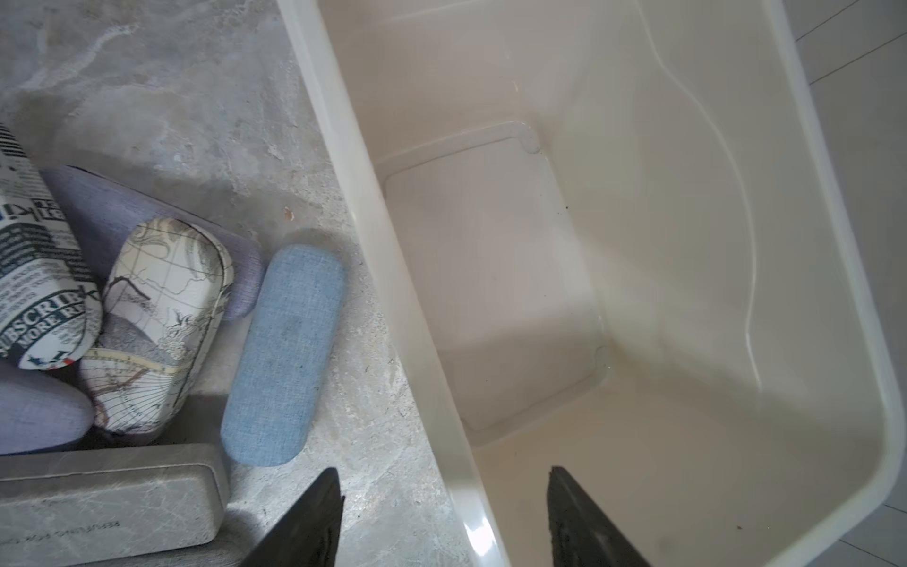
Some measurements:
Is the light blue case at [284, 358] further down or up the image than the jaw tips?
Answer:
Up.
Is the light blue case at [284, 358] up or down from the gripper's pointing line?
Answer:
Down.
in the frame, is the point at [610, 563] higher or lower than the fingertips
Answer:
Lower.
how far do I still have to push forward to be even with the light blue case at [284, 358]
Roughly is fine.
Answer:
0.13 m.
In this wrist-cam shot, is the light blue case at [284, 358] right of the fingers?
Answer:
No.
